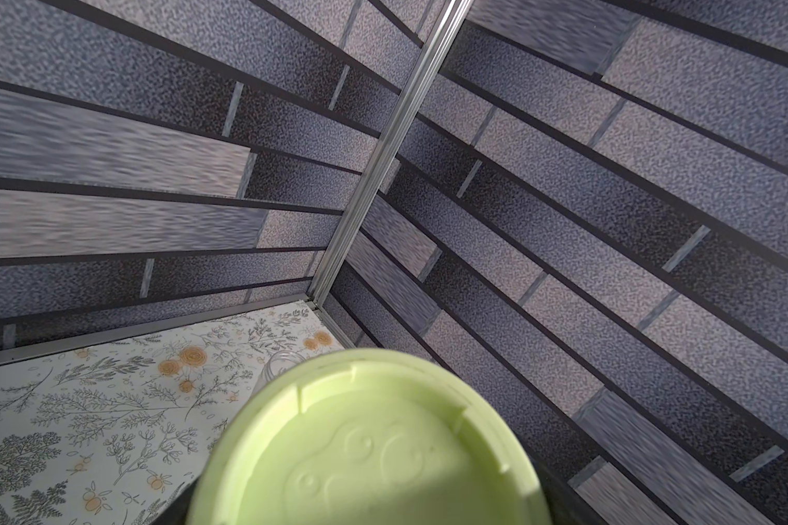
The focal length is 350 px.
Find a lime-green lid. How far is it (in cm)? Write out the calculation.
Location: (366, 472)
Opposite edges: (206, 472), (534, 472)
Size in pixels = 534 − 206 = 328 px
Physical size ≈ 7.3 cm
Distance from the camera = focal length × physical size ÷ size in pixels = 350 × 7.3 ÷ 328 = 7.8 cm
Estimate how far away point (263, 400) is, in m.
0.084
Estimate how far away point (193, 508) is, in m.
0.074
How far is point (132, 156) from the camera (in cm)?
43.2
